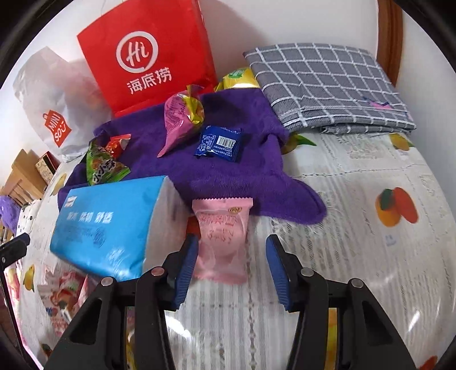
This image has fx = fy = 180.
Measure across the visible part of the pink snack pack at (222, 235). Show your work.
Real size ≈ 7.2 cm
Endpoints: (222, 198), (222, 283)
Size in pixels = 283 - 198 = 85 px
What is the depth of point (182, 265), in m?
0.08
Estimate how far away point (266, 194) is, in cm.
14.2
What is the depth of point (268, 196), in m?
0.14
